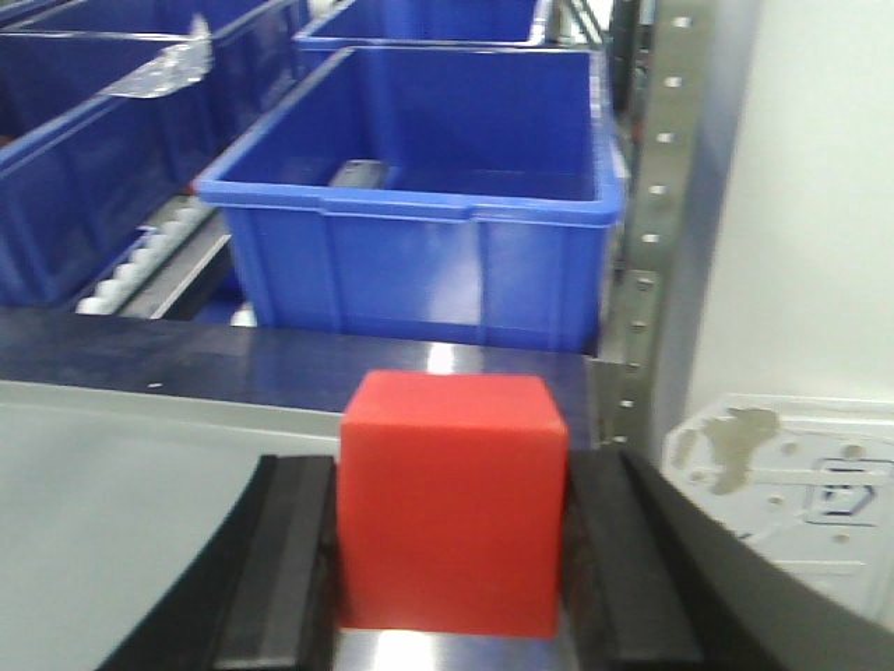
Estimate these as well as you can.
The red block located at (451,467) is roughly 3.3 cm across.
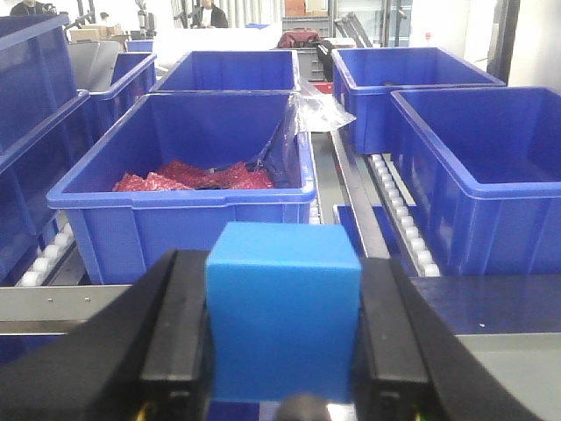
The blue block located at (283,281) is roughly 3.2 cm across.
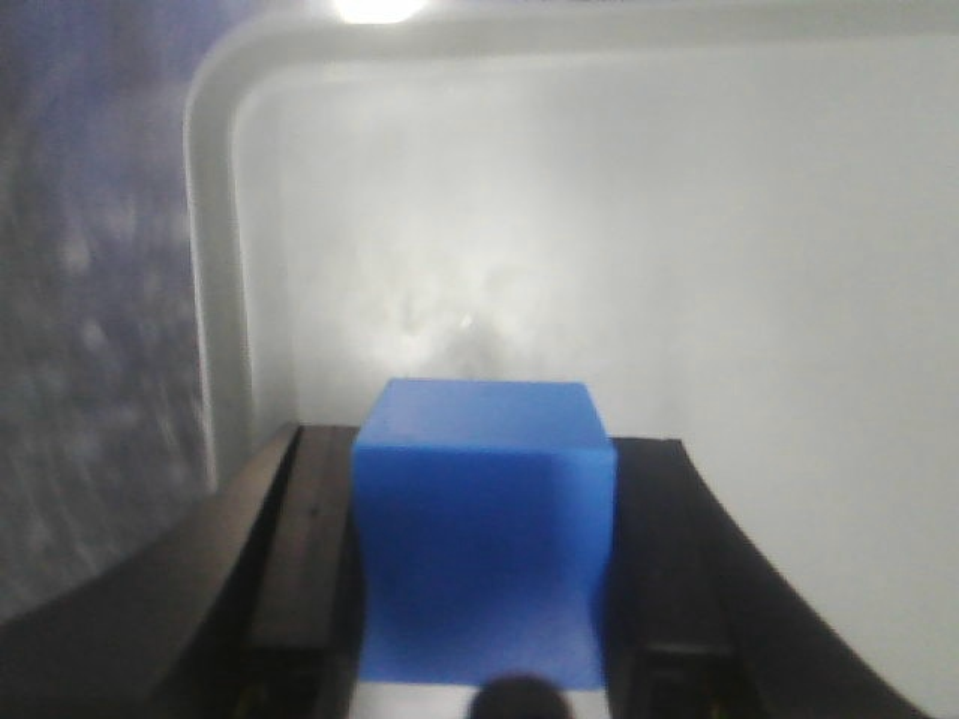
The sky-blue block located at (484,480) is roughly 3.2 cm across.
